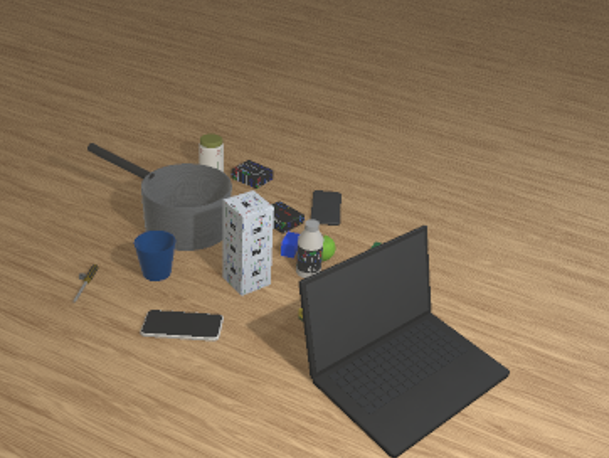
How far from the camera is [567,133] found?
7.364 ft

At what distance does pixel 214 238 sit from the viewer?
1.581 metres

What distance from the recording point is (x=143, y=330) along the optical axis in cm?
133.4

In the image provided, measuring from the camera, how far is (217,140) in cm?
180.0

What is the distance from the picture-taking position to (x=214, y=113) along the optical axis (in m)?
2.181

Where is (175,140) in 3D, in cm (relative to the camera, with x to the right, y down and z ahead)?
(-36.9, -25.5, 201.0)

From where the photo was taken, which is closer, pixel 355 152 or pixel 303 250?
pixel 303 250

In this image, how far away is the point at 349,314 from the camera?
126.5 cm

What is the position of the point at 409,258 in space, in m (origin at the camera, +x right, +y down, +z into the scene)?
(0.206, 0.058, 1.336)

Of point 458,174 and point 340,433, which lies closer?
point 340,433

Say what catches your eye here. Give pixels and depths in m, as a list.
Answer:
- cup [155,261]: 1.433 m
- bottle [310,250]: 1.464 m
- phone [182,325]: 1.351 m
- box [248,241]: 1.379 m

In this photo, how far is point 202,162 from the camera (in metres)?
1.819

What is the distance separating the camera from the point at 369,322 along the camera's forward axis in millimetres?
1304

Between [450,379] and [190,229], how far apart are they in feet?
2.129

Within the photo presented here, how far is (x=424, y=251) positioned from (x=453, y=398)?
0.964 feet

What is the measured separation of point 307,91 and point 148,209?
1009 mm

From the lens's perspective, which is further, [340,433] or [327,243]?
[327,243]

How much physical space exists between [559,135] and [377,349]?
1.279 meters
